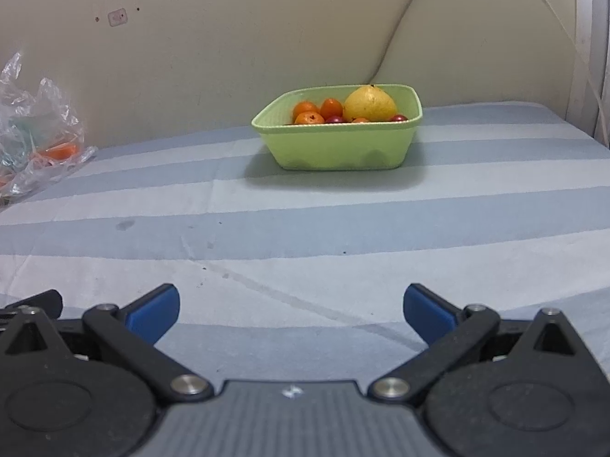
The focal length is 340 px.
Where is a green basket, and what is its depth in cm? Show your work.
Location: (365, 145)
Opposite edges: (255, 129), (417, 126)
Span in the image = sqrt((417 - 255)^2 + (129 - 126)^2) = 162 px
Physical span: about 15.9 cm
Depth = focal length * physical span / span in the image = 340 * 15.9 / 162 = 33.4 cm
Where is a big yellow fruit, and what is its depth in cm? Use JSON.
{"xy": [367, 102], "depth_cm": 38.2}
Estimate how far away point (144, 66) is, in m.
0.49
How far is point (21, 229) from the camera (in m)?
0.36
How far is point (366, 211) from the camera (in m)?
0.29
